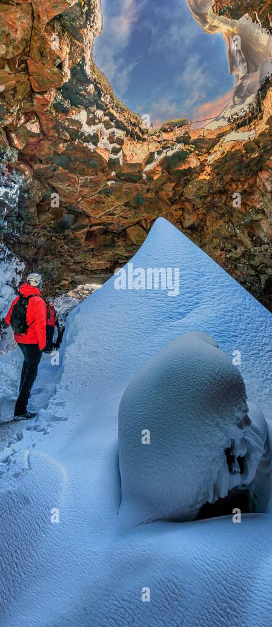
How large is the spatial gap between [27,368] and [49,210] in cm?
500

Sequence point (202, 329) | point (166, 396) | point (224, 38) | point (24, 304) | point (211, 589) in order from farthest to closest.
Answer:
point (224, 38)
point (24, 304)
point (202, 329)
point (166, 396)
point (211, 589)

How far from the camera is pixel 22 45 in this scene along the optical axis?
4.56 metres

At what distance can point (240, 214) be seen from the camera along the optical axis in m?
7.23

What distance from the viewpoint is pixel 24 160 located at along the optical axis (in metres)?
6.05

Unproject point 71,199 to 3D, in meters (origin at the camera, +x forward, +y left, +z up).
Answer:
(7.07, 1.22, 2.16)

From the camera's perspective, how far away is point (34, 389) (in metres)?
3.20

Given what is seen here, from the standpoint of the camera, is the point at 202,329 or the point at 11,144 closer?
the point at 202,329

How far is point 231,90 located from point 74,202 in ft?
12.0

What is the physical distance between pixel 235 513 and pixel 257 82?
22.2ft

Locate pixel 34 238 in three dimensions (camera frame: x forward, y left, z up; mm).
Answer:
(7290, 1978, 1475)

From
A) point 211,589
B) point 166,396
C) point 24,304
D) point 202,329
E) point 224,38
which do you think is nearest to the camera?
point 211,589

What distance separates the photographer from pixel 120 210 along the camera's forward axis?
24.9ft

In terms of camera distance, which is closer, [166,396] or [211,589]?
[211,589]

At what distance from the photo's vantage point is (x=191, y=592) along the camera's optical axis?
3.15 ft

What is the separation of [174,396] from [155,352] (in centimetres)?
79

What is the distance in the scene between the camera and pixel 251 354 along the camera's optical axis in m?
2.17

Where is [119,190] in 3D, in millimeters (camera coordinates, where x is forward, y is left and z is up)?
(7156, 324, 2370)

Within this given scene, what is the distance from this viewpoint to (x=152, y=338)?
2245 mm

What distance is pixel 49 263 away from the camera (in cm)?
804

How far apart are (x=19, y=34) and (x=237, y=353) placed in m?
4.63

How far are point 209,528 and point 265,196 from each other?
6521 millimetres

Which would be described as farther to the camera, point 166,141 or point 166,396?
point 166,141
